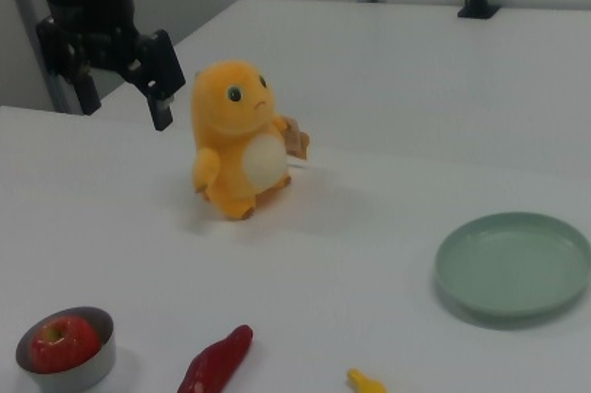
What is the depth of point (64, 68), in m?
0.892
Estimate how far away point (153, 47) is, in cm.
81.2
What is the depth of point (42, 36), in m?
0.867
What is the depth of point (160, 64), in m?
0.823
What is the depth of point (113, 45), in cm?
83.1
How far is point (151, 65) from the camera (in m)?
0.823
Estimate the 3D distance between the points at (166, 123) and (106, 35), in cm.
10.3
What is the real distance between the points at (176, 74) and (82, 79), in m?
0.119
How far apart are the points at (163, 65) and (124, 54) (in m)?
0.040
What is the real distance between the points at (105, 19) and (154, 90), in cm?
8.3
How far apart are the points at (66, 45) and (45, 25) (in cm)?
3.4
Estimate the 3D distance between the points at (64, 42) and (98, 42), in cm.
6.7
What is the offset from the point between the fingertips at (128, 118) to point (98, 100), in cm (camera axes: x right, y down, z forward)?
-3.7, -2.0, 1.8
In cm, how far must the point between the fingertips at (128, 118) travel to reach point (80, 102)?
5.2
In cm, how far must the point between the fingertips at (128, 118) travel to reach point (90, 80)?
5.6
